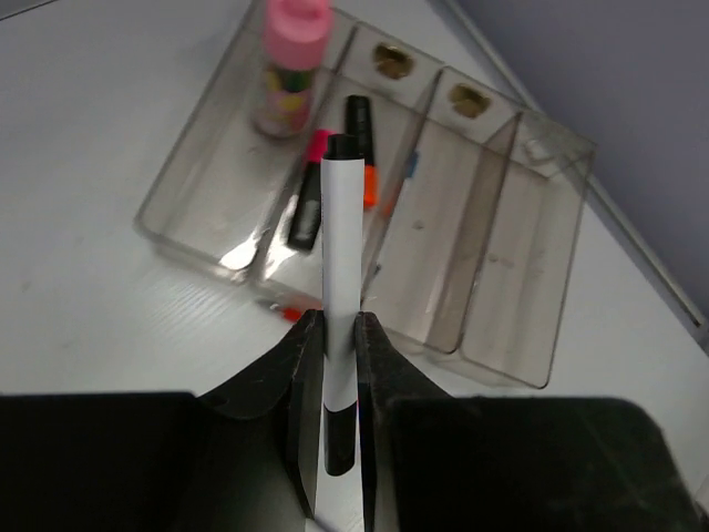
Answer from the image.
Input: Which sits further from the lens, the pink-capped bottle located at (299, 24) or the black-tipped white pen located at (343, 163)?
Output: pink-capped bottle
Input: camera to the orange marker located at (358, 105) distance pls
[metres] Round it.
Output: 0.39
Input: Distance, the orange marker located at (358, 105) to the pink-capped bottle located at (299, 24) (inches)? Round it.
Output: 5
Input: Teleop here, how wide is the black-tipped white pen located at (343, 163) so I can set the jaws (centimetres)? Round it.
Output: 1
